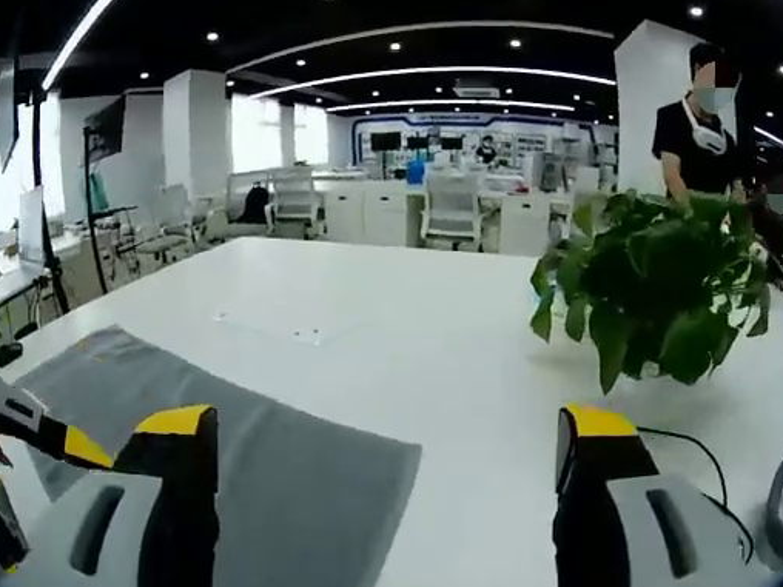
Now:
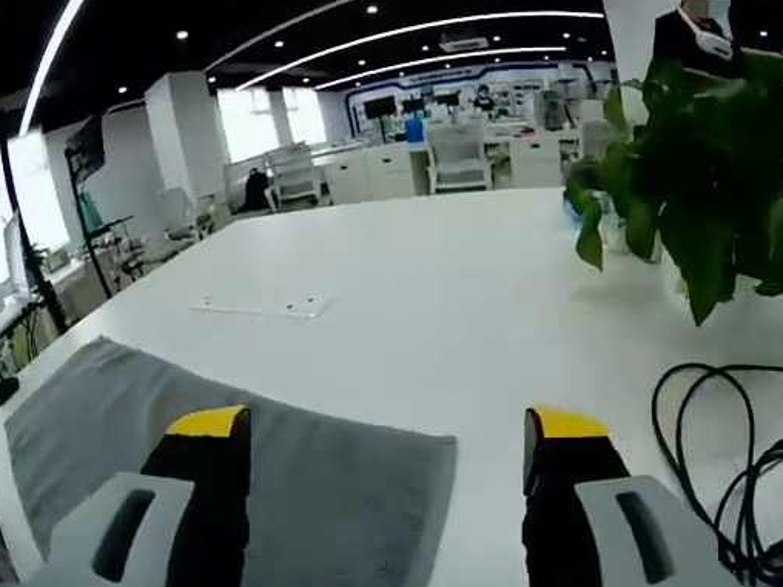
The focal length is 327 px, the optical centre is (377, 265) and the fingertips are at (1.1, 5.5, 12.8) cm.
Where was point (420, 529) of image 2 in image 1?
[384, 514]
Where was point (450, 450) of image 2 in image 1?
[414, 454]
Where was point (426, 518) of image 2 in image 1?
[390, 506]
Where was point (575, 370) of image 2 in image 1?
[513, 415]
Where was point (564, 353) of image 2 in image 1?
[508, 402]
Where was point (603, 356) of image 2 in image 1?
[536, 408]
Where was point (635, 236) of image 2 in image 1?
[572, 323]
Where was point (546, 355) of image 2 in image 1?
[494, 401]
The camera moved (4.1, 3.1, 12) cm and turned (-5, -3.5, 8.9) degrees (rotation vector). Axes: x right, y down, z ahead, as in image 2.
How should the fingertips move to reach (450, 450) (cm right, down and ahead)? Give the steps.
In image 1: (414, 454)
Lens distortion: too large to triangulate
Depth by eye ≈ 21.6 cm
Right of the camera ≈ 5.6 cm
Down from the camera ≈ 14.1 cm
Offset = (right, down, depth) − fingertips = (5.6, 14.1, 21.6) − (1.1, 5.5, 12.8) = (4.5, 8.6, 8.8) cm
Would closing now pinch that exact spot? no
